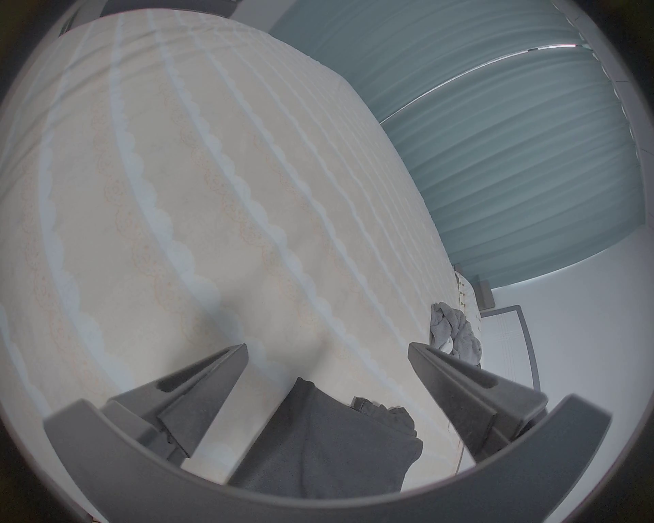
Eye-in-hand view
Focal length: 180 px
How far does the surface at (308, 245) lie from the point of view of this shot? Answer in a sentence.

The range from the camera to the surface at (308, 245) is 18.4 centimeters.

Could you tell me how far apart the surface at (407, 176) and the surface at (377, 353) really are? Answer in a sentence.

The surface at (377, 353) lies at a distance from the surface at (407, 176) of about 88.4 centimeters.

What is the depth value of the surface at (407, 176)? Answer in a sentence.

The camera sees the surface at (407, 176) at a depth of 80.0 centimeters.

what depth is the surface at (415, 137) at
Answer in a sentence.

Measured from the camera, the surface at (415, 137) is 102.4 centimeters away.

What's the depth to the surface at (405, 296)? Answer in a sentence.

The surface at (405, 296) appears at a camera distance of 32.7 centimeters.

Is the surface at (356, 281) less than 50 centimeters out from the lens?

Yep

